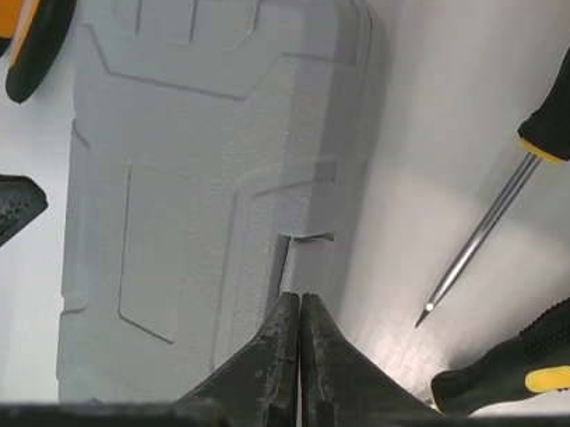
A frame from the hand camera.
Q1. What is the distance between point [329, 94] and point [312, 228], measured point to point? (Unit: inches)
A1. 1.6 inches

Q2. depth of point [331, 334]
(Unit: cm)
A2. 10.8 centimeters

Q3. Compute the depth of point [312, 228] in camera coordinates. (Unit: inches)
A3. 6.8 inches

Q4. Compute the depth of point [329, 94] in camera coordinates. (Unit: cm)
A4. 16.1 centimeters

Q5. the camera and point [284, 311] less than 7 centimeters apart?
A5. No

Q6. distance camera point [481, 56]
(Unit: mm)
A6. 179 millimeters

